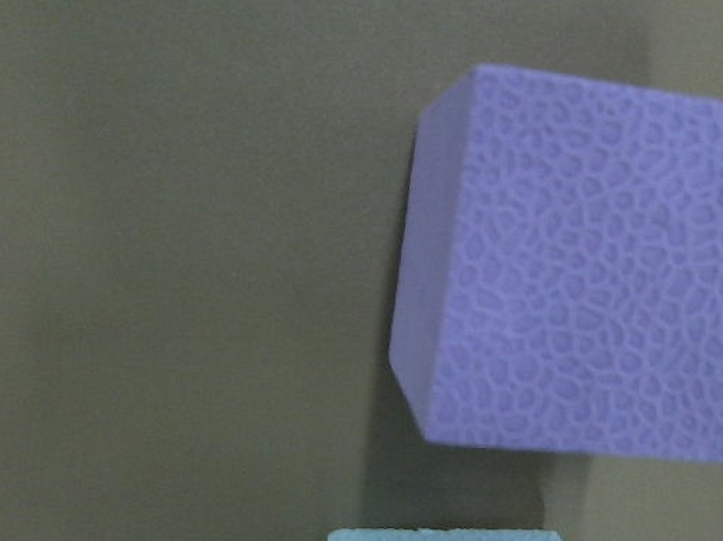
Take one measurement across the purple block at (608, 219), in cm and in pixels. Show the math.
Physical size ≈ 5.9 cm
Opposite edges: (572, 449), (630, 86)
Apparent size = sqrt((630 - 572)^2 + (449 - 86)^2) = 368 px
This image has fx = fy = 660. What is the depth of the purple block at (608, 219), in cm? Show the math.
Depth = focal length * physical size / apparent size = 660 * 5.9 / 368 = 10.6 cm
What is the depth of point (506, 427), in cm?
11.0
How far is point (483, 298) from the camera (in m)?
0.106
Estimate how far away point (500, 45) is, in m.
0.157
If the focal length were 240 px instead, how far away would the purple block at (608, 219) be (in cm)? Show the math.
Depth = focal length * physical size / apparent size = 240 * 5.9 / 368 = 3.8 cm
